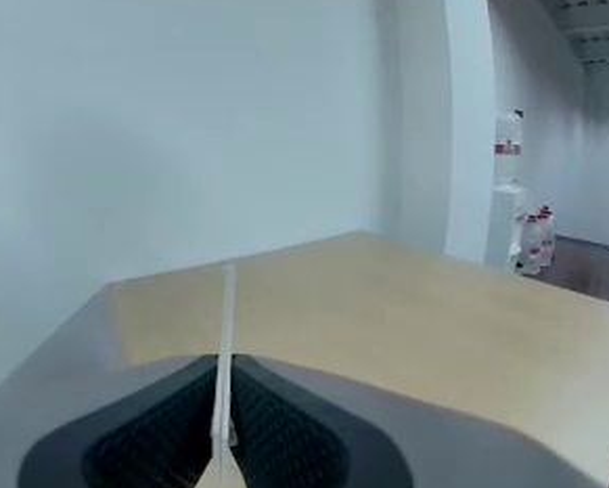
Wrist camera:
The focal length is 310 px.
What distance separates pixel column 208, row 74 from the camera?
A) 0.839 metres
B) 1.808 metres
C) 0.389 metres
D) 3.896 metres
A
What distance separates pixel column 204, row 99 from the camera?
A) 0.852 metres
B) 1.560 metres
A
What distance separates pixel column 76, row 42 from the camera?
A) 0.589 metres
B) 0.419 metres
A
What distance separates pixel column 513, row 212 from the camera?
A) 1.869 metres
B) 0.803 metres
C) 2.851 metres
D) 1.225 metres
A
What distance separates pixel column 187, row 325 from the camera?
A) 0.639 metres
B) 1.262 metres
A
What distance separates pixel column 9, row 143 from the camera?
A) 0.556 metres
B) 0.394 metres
A
